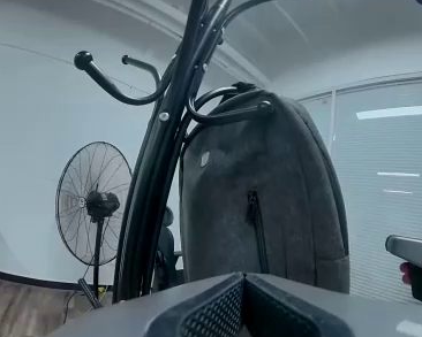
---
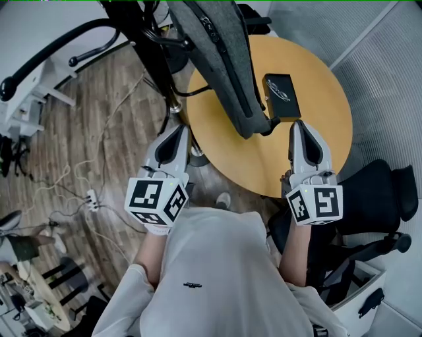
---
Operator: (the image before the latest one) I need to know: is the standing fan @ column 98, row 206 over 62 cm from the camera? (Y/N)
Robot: Y.
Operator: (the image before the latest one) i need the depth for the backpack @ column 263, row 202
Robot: 19.0 cm.
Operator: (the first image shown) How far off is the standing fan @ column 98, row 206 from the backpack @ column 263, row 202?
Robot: 115.2 cm.
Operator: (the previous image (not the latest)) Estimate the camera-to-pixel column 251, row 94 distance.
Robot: 21.4 cm.
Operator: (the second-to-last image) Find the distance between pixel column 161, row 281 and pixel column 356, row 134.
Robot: 178.0 cm.
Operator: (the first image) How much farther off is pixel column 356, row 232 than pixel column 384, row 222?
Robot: 12.5 cm.
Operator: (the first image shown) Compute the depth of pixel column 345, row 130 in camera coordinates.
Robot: 107.9 cm.
